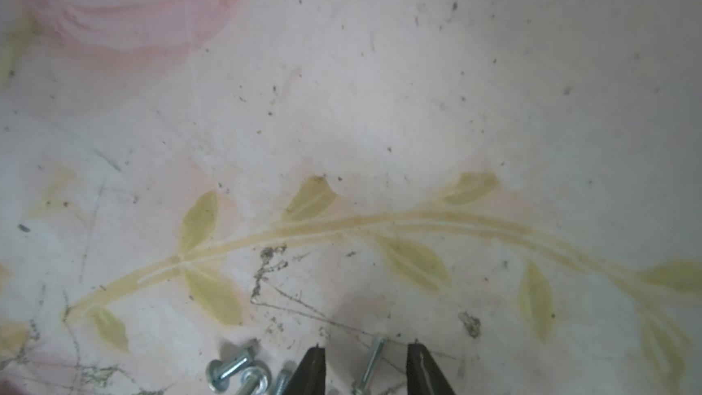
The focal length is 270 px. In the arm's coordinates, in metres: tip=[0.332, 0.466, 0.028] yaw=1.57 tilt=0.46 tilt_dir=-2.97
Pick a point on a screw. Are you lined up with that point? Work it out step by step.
Screw: pixel (360, 392)
Going straight down, the gripper lands at: (366, 349)
Offset right in the image ≈ -0.002 m
Offset up in the image ≈ -0.016 m
Image right, in the arm's axes = (cos(yaw), sin(yaw)) = (cos(1.57), sin(1.57)) = (0.001, 1.000)
Image up, in the arm's axes = (-sin(yaw), cos(yaw)) = (-1.000, 0.001)
Move = offset right × image right + offset up × image up = -0.002 × (0.001, 1.000) + (-0.016) × (-1.000, 0.001) = (0.016, -0.002) m
Target = tip + move = (0.332, 0.466) + (0.016, -0.002) = (0.348, 0.464) m
Length of the move = √(0.016² + (-0.002)²) = 0.016 m
Lined up (within 0.02 m)? 0.016 < 0.02, so yes
